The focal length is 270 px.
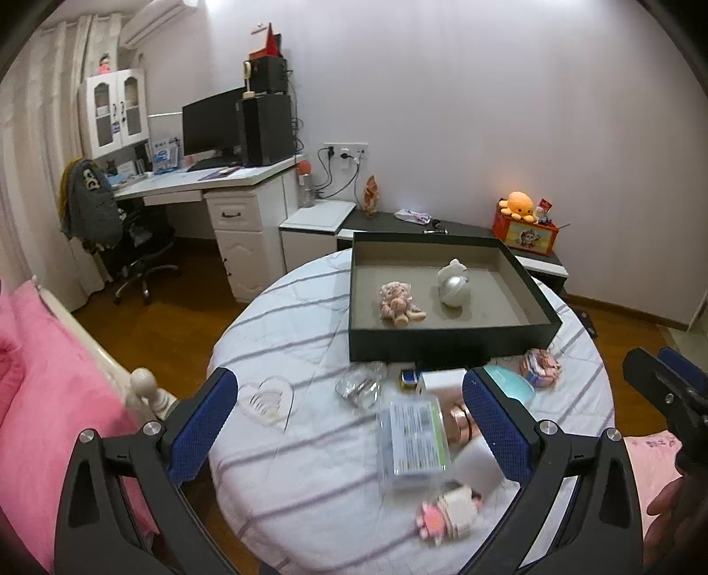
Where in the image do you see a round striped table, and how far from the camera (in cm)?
(309, 345), 33.3 cm

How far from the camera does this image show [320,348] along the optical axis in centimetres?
33.0

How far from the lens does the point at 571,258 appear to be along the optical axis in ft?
4.232

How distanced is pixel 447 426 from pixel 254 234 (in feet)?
3.855

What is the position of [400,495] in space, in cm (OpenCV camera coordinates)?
(4.6, 17.9, 18.6)

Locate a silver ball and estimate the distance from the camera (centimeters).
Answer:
(452, 292), 35.9 centimeters

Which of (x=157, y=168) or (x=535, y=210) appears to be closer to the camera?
(x=535, y=210)

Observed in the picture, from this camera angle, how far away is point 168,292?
62.34 inches

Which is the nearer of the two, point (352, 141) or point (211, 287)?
point (352, 141)

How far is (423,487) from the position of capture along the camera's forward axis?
0.190 m

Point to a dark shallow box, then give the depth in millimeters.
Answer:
[447,343], 288 millimeters

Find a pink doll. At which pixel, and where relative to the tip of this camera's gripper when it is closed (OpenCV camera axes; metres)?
[398,302], offset (0.062, -0.021, 0.199)

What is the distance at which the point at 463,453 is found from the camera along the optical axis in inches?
7.29

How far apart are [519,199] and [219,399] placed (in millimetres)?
1403

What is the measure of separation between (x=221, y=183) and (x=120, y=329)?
1169 mm

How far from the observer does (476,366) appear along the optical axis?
295 millimetres

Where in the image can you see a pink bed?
[40,398]

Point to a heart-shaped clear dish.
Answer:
[267, 400]

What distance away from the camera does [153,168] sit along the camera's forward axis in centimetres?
164.9

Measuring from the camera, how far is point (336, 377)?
0.965 feet

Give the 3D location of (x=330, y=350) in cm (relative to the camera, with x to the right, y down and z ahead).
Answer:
(-2.1, 7.2, 32.8)

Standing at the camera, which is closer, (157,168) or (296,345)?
(296,345)

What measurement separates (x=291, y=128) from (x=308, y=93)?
0.236 meters
